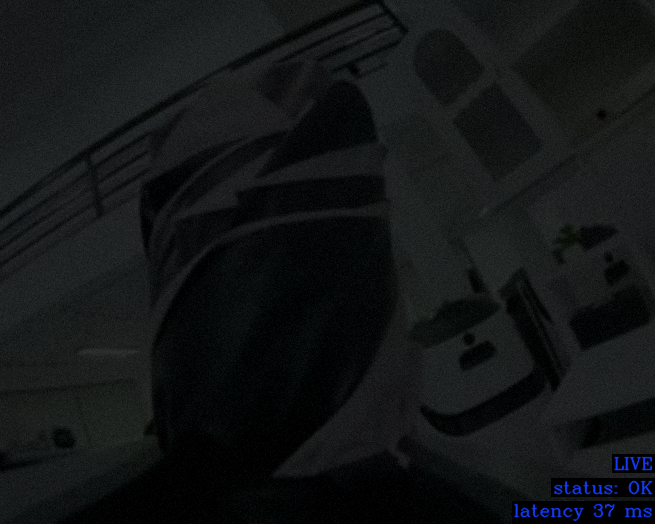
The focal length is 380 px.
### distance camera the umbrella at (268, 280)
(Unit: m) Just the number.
0.09

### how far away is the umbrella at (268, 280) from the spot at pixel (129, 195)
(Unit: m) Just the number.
3.33

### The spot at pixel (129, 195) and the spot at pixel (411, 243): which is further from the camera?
spot at pixel (129, 195)

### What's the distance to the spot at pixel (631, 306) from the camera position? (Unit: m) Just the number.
0.89

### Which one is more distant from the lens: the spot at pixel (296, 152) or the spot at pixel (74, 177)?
spot at pixel (74, 177)

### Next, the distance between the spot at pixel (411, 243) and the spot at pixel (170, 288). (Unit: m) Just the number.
2.36

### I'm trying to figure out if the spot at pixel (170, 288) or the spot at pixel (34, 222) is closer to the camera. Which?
spot at pixel (170, 288)

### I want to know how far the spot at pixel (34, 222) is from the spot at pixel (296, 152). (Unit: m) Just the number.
3.97

